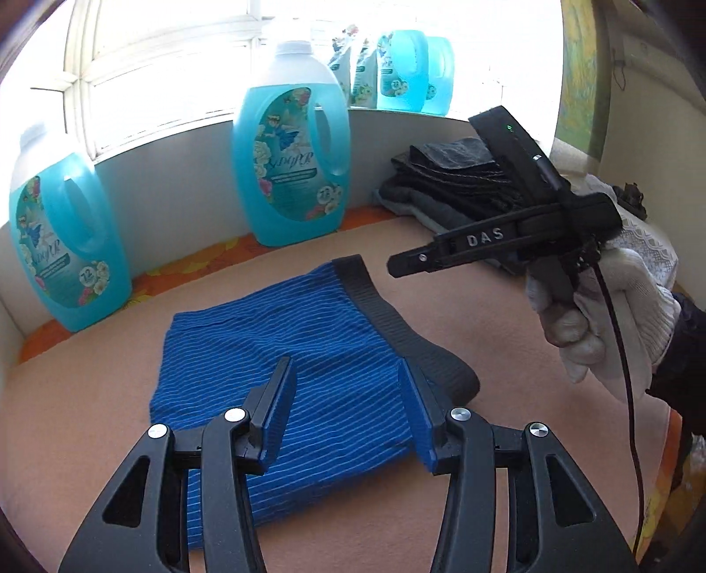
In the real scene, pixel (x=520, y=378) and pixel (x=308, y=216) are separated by 31.3 centimeters, point to point.
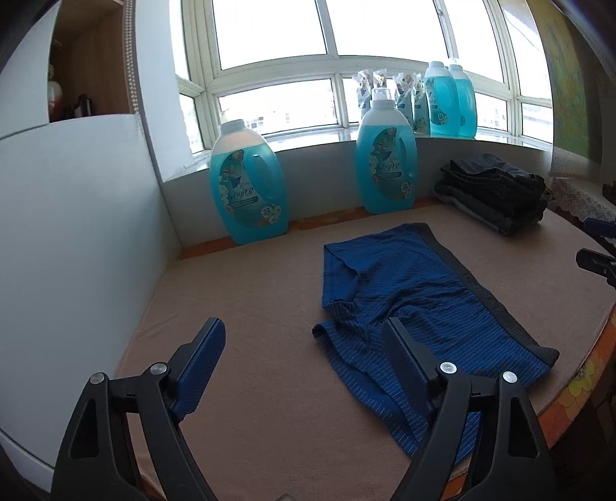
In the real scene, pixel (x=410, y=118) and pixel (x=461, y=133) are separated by 20.1 centimeters, point to point.
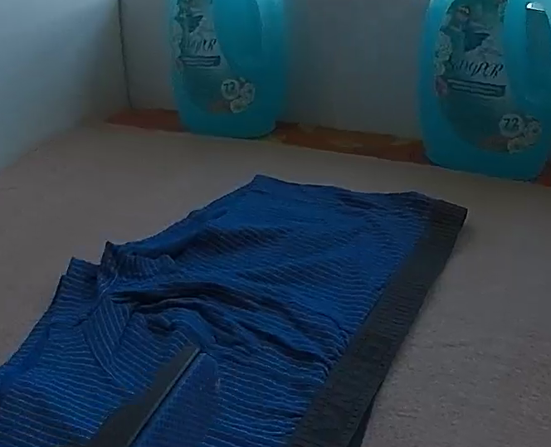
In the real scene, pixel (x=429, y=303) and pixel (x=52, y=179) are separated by 45.5 centimeters, point to point.
